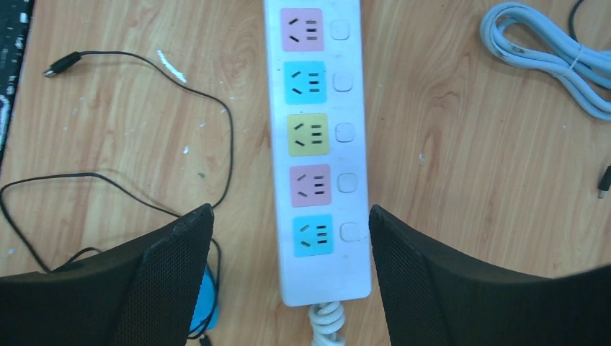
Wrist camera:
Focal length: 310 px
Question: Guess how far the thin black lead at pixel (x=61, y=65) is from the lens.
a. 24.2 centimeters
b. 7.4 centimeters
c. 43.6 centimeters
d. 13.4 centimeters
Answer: a. 24.2 centimeters

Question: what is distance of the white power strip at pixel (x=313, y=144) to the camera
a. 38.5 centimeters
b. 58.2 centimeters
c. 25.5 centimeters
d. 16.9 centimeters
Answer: c. 25.5 centimeters

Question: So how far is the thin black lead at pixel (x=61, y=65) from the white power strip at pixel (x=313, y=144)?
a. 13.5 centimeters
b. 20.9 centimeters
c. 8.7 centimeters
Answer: b. 20.9 centimeters

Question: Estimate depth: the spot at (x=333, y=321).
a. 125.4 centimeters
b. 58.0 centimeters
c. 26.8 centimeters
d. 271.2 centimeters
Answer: c. 26.8 centimeters

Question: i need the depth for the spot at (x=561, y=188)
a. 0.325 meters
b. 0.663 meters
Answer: a. 0.325 meters

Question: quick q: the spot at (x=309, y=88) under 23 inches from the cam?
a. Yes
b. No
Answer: a. Yes

